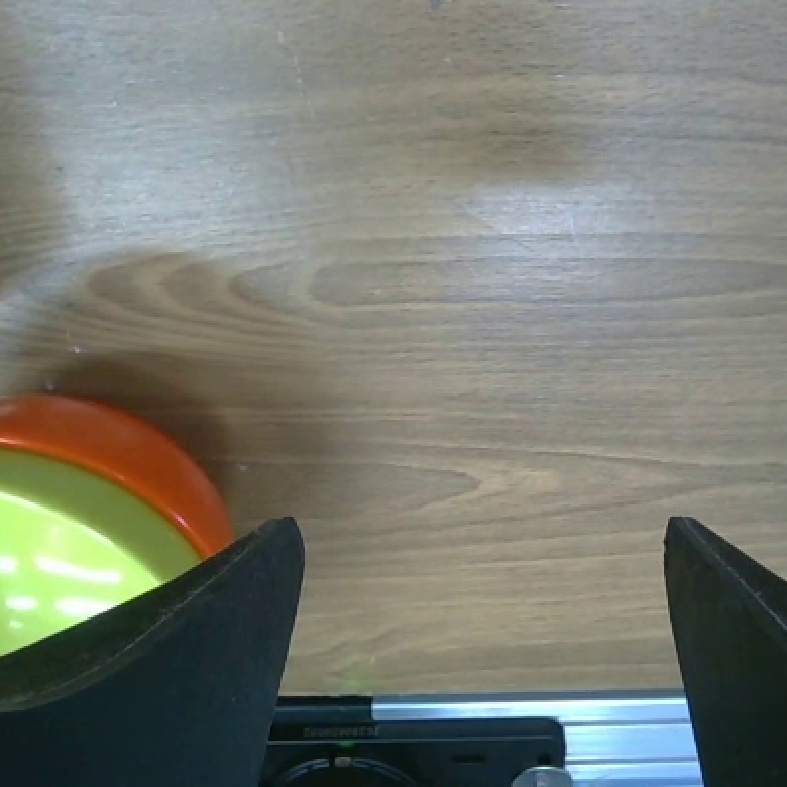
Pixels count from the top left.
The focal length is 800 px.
If the jaws kept going straight ahead, would they pass within 4.6 cm of the bowl at (91, 436)?
A: Yes
B: No
B
